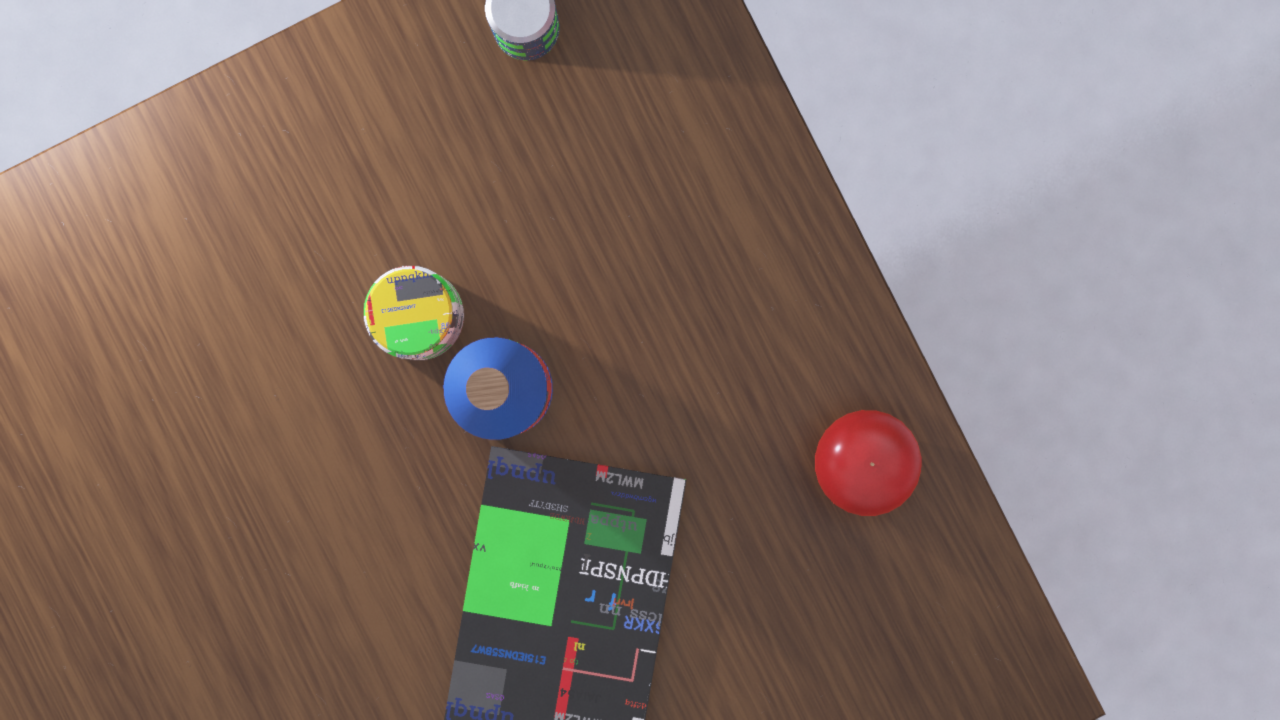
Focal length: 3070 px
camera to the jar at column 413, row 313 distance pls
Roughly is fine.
2.3m

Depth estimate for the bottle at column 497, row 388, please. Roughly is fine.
2.2m

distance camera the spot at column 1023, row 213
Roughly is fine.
3.3m

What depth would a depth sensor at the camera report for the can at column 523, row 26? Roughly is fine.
2.3m

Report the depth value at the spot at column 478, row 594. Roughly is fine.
2.4m

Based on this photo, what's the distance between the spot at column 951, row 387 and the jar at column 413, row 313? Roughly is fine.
1.1m

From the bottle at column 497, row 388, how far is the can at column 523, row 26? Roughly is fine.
0.3m

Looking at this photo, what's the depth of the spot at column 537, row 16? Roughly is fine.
2.3m

